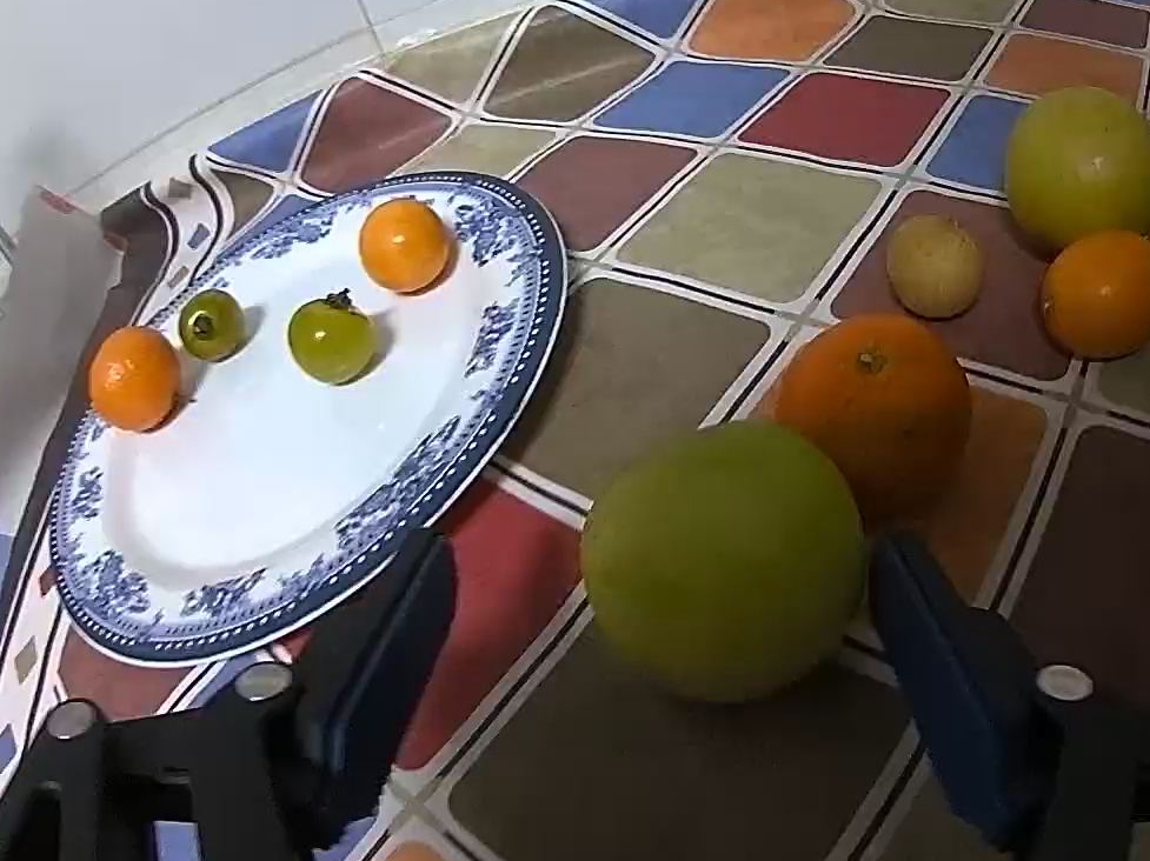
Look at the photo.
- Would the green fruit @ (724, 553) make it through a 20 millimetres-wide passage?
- No
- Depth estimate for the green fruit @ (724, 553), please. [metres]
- 0.104 metres
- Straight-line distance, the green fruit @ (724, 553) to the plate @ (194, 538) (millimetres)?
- 176 millimetres
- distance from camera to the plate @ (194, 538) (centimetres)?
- 18.5 centimetres
